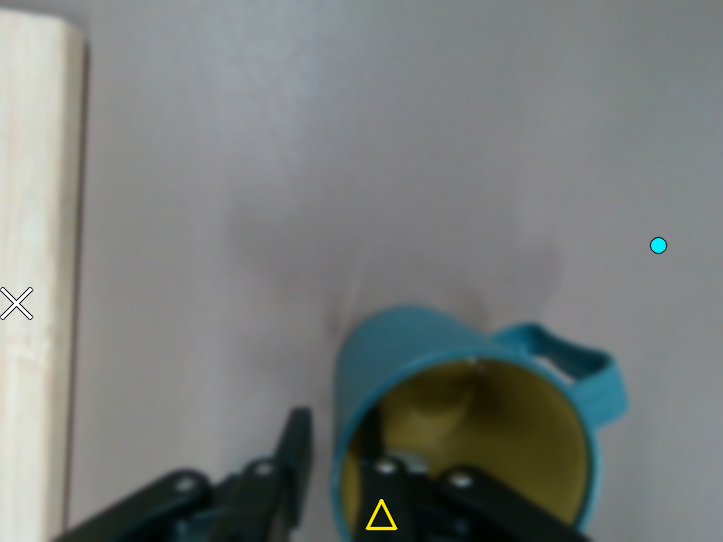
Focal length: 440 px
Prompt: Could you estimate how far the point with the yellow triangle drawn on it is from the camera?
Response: 9.1 centimeters

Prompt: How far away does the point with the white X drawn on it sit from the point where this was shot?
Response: 18.7 centimeters

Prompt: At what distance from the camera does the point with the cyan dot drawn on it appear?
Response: 22.9 centimeters

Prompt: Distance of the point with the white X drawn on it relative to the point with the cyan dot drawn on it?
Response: 31.0 centimeters

